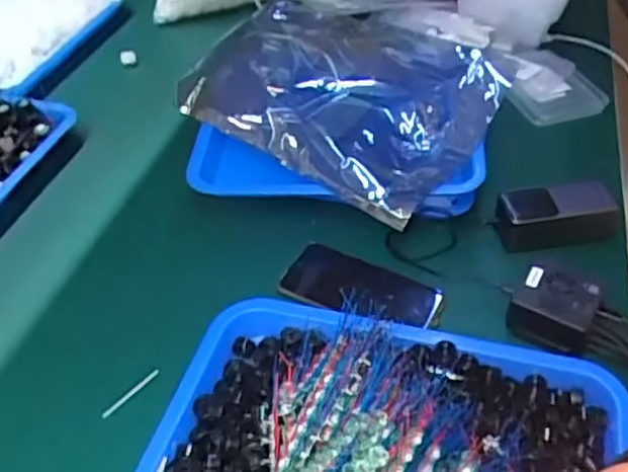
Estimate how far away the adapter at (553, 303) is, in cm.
66.4
